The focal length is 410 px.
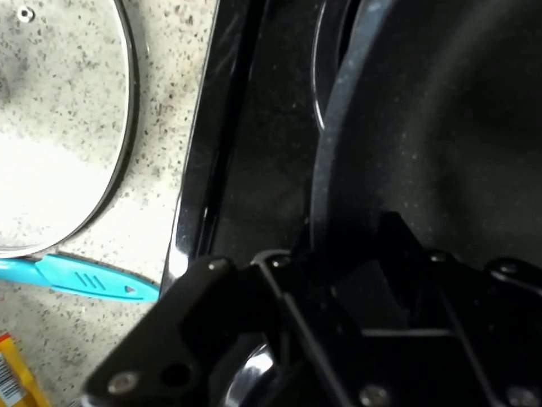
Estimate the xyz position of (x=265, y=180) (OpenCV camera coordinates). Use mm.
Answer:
(-3, -12, 216)

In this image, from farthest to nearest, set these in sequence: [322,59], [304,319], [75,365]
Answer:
[75,365], [322,59], [304,319]

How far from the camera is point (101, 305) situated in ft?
1.044

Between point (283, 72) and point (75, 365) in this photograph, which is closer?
point (283, 72)

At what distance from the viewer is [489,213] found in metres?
0.168

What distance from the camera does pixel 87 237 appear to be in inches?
12.26

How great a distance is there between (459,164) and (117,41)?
0.229 metres

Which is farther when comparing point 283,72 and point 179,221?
point 179,221

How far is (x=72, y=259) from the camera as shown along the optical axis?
12.31 inches

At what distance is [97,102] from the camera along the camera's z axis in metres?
0.287

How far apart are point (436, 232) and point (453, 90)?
0.057m

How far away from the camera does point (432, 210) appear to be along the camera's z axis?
0.168m

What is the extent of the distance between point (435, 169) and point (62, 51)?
0.260 metres

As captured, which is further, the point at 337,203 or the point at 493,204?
the point at 493,204

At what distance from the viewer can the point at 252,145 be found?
213mm

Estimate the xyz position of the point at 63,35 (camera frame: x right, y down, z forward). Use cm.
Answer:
(-14.2, -11.5, 28.6)

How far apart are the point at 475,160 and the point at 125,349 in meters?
0.141

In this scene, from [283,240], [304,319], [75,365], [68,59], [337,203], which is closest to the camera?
[304,319]

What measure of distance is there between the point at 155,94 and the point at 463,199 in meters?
0.202

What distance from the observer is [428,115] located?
0.153 meters

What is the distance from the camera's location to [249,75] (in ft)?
0.676

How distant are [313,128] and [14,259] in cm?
26.3

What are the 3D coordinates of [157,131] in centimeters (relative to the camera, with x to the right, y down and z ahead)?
(-7.7, -4.8, 28.0)
